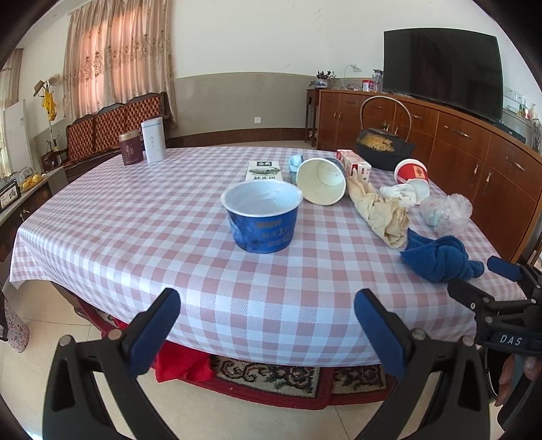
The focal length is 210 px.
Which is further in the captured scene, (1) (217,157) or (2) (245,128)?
(2) (245,128)

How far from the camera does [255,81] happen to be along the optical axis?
83.69 inches

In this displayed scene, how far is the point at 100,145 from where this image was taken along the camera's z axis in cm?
183.3

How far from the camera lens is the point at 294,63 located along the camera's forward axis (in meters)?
2.055

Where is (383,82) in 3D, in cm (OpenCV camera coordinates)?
(108.5, -135.8, 129.4)

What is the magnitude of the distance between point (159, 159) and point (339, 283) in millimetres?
568

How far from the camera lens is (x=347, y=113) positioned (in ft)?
5.268

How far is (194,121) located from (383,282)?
107.98 inches

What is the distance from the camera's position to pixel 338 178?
0.270m

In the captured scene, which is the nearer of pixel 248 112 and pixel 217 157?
pixel 217 157

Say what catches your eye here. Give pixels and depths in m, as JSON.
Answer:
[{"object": "upright blue paper bowl", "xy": [263, 220], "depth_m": 0.181}, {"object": "checked table", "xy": [142, 217], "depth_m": 0.273}, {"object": "red cloth", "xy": [183, 367], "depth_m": 0.355}]

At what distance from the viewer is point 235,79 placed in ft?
6.779

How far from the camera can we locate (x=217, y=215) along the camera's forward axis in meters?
0.274

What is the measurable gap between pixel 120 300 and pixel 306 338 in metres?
0.210

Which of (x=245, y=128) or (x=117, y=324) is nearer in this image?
(x=117, y=324)

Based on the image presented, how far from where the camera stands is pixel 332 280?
0.179 m

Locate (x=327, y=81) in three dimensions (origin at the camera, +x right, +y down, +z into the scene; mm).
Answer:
(798, -1913, 2056)

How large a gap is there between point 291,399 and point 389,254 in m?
0.375
